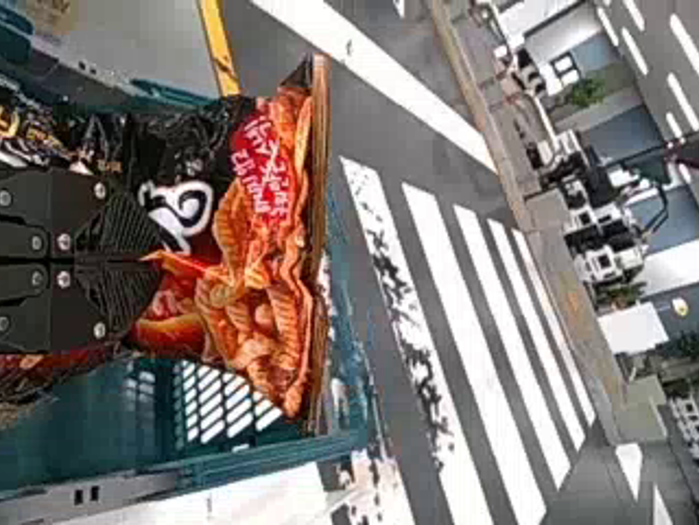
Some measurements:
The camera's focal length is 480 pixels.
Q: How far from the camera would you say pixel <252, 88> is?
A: As far as I can tell, pixel <252, 88> is 209 cm from the camera.
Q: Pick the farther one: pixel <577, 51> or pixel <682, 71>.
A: Of pixel <577, 51> and pixel <682, 71>, the one with the larger depth is pixel <577, 51>.
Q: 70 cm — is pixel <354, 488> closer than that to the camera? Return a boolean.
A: False
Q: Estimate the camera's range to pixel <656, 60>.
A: Pixel <656, 60> appears at a camera distance of 951 cm.
